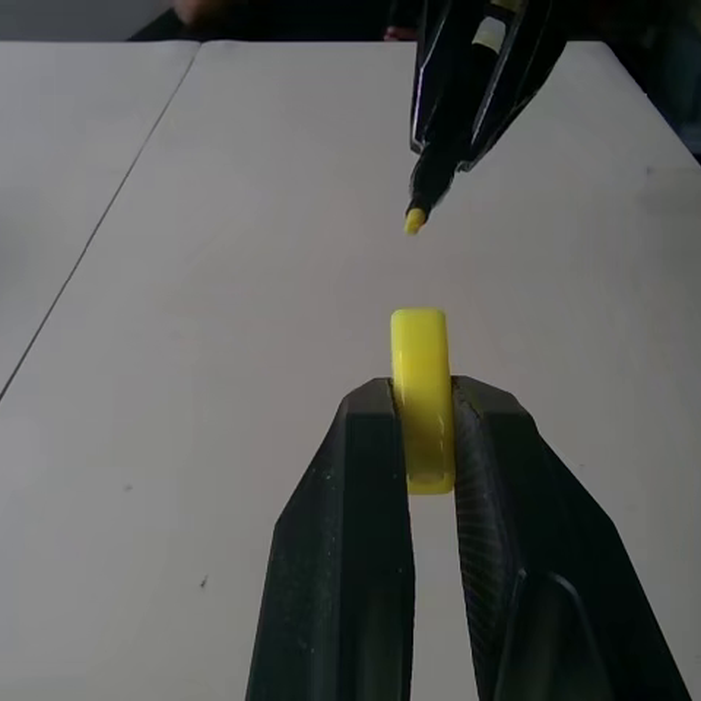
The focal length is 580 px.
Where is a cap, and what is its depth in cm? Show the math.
Position in the image: (421, 395)
Endpoints: (416, 309), (429, 494)
Apparent span = sqrt((429 - 416)^2 + (494 - 309)^2) = 185 px
Real span ≈ 3.2 cm
Depth = focal length * real span / apparent span = 580 * 3.2 / 185 = 10.0 cm
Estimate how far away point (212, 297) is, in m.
0.291
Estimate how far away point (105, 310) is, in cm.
28.8
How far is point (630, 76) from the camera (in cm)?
46.0
